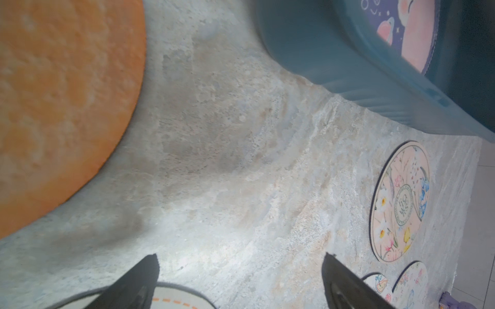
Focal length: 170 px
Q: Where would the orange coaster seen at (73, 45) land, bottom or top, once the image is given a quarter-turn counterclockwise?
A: Bottom.
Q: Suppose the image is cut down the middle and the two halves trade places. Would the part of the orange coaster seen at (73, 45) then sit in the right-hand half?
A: Yes.
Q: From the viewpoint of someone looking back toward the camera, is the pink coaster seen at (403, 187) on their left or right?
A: Left.
